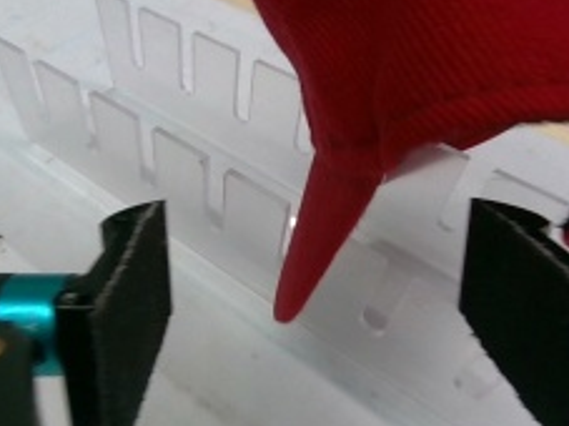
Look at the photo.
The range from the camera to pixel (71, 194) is 278 millimetres.
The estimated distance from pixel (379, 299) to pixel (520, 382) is 94 millimetres.
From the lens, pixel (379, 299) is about 187 millimetres away.
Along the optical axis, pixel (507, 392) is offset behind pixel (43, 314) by 99 millimetres.
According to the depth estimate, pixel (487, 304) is 108 millimetres from the camera.
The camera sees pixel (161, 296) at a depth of 108 millimetres.
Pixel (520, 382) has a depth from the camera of 93 millimetres.
